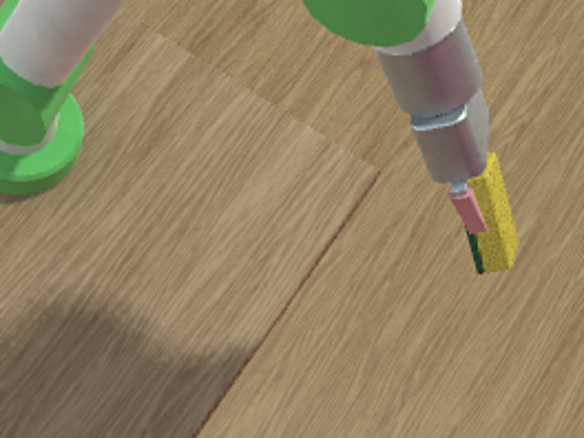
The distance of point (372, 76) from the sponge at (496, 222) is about 4.2 feet.
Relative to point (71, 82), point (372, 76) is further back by 3.7 feet.
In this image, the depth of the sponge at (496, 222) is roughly 4.2 feet.
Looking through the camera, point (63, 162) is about 4.8 feet away.
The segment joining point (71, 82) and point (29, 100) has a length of 0.2 feet.
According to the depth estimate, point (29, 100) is 4.4 feet from the camera.
